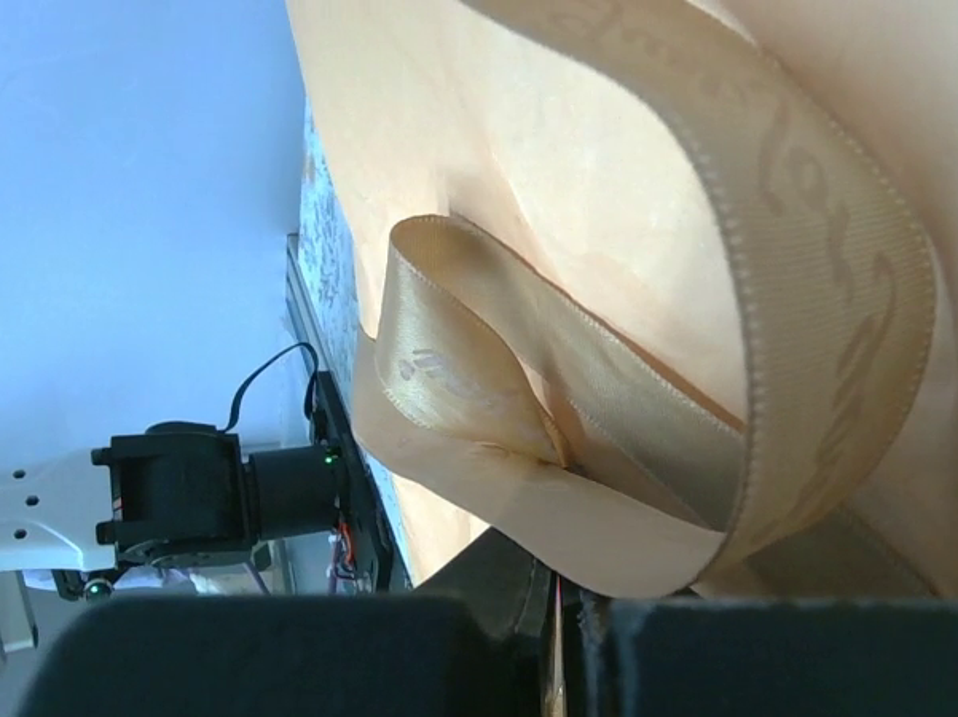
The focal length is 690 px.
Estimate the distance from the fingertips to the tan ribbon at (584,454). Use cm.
1.6
